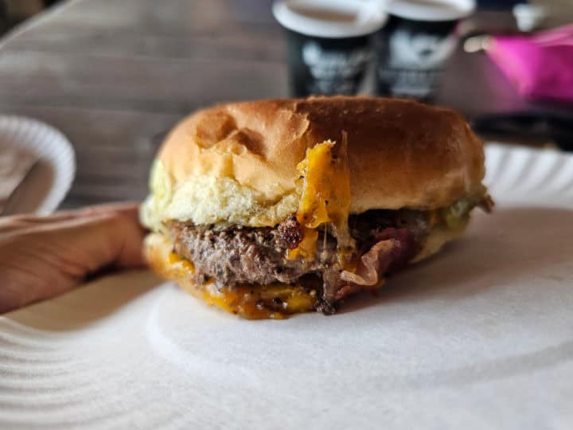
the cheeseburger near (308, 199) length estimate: 11.0 cm.
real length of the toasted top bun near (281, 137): 10.6 cm.
